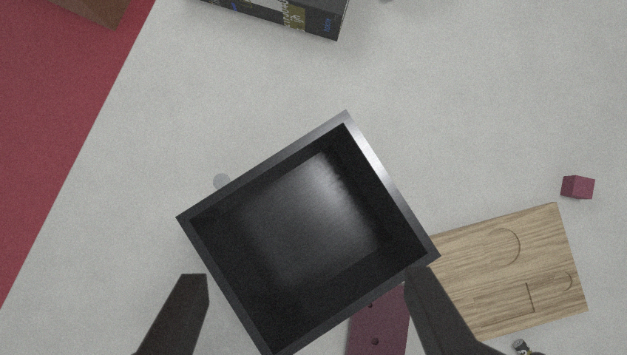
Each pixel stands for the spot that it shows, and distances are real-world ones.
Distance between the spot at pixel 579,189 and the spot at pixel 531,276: 11.5 cm
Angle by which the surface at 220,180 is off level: 0 degrees
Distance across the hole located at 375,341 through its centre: 0.9 cm
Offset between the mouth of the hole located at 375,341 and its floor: 0.7 cm
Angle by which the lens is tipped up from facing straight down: 4 degrees
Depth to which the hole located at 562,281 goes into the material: 0.4 cm
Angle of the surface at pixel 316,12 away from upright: 0 degrees
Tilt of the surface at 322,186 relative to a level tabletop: 0 degrees
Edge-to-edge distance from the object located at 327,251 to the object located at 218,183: 1.5 cm
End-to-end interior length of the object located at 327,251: 15.4 cm
